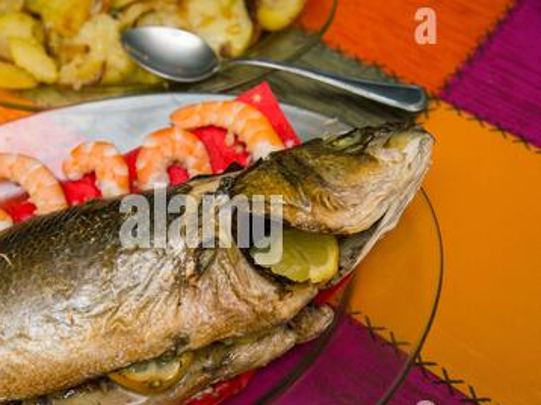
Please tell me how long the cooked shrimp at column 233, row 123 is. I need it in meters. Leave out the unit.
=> 0.060
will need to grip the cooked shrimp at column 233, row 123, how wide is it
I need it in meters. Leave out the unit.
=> 0.017
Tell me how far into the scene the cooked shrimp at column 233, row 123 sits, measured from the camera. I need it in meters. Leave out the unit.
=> 0.575
